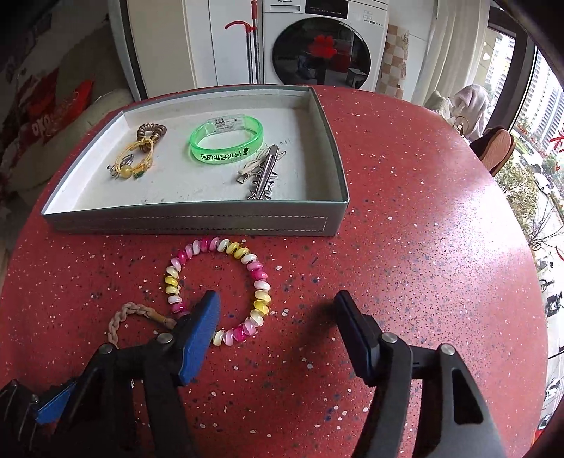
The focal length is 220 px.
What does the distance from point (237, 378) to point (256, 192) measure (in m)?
0.126

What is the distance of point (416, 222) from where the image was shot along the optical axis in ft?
0.519

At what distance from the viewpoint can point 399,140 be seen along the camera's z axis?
22.9 centimetres

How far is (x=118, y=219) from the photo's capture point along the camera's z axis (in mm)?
130

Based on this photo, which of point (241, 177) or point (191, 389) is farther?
point (241, 177)

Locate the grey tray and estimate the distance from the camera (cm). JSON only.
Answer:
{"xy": [190, 222], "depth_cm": 13.6}

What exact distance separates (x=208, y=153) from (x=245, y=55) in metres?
1.093

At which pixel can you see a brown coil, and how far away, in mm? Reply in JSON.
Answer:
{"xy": [157, 131], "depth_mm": 196}

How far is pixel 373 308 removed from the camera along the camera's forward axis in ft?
0.403

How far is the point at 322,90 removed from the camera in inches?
12.15

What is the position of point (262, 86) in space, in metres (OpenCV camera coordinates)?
(-0.018, -0.201, 0.230)

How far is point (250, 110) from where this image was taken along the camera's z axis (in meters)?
0.252

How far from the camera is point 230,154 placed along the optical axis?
0.586ft

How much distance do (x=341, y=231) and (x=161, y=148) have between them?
0.212 meters

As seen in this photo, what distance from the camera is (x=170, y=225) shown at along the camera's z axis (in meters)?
0.139

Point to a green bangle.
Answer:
[227,141]

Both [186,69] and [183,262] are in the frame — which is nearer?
[183,262]

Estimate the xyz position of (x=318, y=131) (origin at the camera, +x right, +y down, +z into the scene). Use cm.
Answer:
(4.3, -10.9, 19.3)

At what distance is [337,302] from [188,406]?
0.106 meters

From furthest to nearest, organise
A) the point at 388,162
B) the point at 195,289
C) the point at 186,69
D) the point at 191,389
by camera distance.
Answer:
the point at 186,69
the point at 388,162
the point at 195,289
the point at 191,389
